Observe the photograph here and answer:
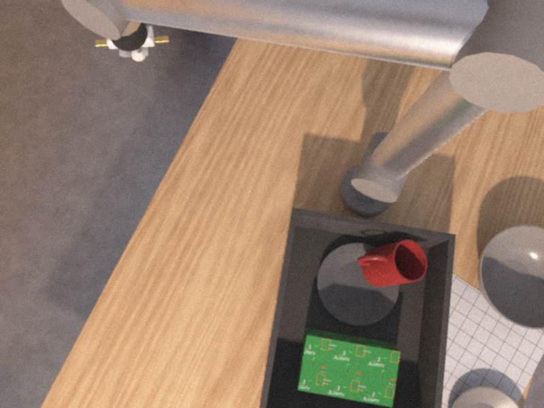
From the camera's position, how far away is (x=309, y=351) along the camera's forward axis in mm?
835

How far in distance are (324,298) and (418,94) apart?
499 millimetres

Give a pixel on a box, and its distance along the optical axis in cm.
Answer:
(348,367), 83.1 cm

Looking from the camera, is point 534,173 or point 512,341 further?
point 534,173

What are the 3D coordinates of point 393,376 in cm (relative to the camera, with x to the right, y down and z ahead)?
(21.7, 30.8, 82.7)

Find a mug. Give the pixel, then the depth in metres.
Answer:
(385, 266), 0.829 metres

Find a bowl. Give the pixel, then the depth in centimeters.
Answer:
(515, 275), 93.7 centimeters

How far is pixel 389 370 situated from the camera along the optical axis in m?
0.828

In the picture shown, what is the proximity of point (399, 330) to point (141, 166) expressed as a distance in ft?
3.889

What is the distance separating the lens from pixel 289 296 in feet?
3.055

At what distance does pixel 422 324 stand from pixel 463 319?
8.7 centimetres

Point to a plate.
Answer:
(353,287)

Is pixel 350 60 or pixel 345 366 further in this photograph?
pixel 350 60

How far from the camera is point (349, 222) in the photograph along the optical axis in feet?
2.775

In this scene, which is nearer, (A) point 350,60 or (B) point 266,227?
(B) point 266,227

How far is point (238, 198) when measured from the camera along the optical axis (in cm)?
98.2

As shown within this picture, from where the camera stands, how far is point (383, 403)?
82.5cm

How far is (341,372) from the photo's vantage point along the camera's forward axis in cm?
83.1

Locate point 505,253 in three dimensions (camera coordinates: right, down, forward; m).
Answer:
(0.475, 0.100, 0.943)

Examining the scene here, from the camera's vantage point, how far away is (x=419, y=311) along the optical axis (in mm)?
923
